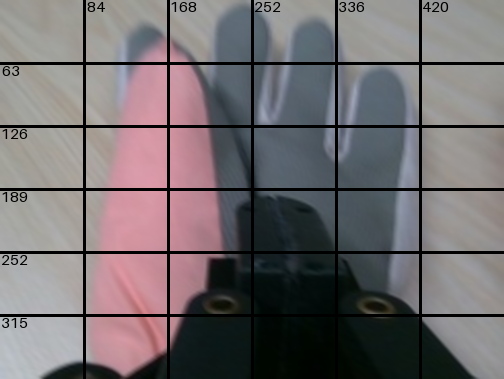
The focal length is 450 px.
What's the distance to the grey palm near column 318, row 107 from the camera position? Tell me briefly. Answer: Estimated at 19.2 cm.
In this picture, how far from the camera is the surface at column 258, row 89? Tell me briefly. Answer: Looks like 19.9 cm.
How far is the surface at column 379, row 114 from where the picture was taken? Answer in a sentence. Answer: That's 18.7 cm.
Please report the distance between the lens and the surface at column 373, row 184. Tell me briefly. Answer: About 17.4 cm from the camera.
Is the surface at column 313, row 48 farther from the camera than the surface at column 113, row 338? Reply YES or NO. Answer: YES
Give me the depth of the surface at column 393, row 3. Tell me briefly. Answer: Somewhere near 22.4 cm.
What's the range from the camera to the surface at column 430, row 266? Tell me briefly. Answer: Estimated at 16.1 cm.
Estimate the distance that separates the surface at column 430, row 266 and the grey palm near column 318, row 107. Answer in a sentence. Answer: It comes to 7.8 cm.
